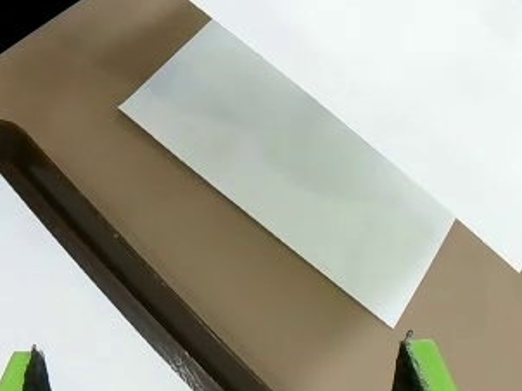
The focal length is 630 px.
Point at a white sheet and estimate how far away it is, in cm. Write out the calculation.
Position in the image: (216, 106)
Opposite edges: (167, 66), (424, 270)
Span in the image = √((424 - 167)² + (270 - 66)²) = 328 px
Real span ≈ 29.2 cm
Depth = focal length × real span / span in the image = 630 × 29.2 / 328 = 56.1 cm
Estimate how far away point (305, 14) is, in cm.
37.5
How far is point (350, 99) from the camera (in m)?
0.362
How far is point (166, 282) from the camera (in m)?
0.448
